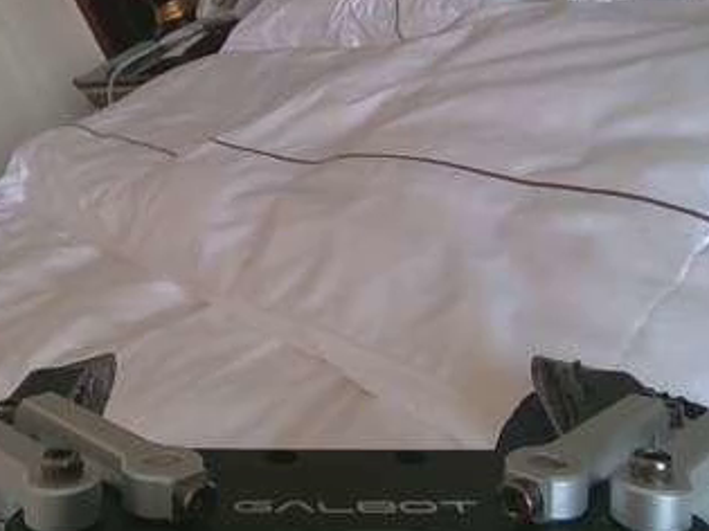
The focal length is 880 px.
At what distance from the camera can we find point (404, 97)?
887 millimetres

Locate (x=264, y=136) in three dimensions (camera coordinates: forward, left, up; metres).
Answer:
(0.996, 0.103, 0.149)

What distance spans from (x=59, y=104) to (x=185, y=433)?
3227 millimetres

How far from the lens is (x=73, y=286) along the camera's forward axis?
3.315 feet

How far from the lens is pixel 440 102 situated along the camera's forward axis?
831mm

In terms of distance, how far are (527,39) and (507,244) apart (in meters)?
0.334

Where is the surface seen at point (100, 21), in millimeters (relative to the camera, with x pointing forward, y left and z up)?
(3522, 1060, 1017)

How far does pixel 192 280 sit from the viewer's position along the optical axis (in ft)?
2.836

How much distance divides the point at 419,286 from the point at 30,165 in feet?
3.723

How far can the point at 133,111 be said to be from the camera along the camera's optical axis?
1.450m

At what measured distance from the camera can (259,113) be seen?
1.048m

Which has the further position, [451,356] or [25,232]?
[25,232]

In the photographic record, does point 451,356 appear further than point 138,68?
No

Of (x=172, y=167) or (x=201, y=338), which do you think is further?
(x=172, y=167)

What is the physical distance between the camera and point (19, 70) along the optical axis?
346.7 centimetres

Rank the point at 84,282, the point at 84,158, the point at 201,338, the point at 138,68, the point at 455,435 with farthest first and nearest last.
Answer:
the point at 138,68
the point at 84,158
the point at 84,282
the point at 201,338
the point at 455,435

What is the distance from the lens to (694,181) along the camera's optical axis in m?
0.571

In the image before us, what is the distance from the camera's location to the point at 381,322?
0.621m

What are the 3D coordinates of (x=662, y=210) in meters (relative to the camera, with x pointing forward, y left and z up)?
(0.565, -0.191, 0.036)

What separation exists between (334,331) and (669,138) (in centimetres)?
27.0

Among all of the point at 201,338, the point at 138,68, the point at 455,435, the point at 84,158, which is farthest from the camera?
the point at 138,68

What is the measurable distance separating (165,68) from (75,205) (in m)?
0.965

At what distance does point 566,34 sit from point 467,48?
0.375ft
